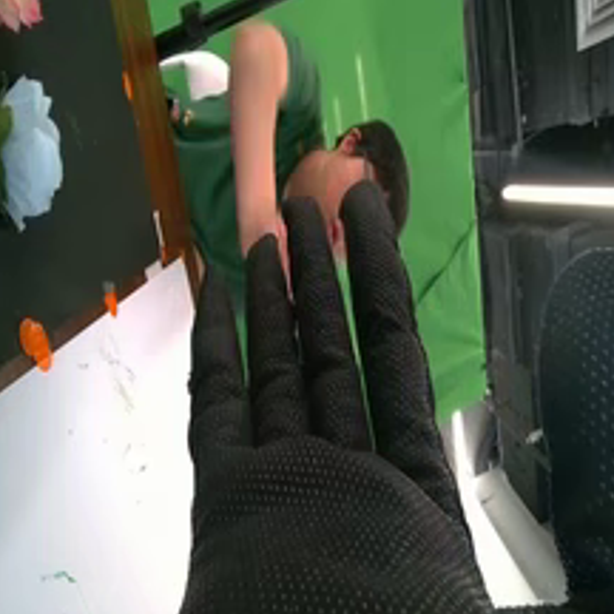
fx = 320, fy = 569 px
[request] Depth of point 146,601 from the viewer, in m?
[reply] 0.258 m.
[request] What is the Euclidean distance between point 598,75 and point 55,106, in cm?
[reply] roughly 283.4 cm
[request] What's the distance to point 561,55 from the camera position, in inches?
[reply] About 87.0 in from the camera.
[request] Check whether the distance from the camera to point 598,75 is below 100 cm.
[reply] no
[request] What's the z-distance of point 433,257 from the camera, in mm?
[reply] The depth is 1571 mm.
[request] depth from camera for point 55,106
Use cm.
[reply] Depth: 24.6 cm.
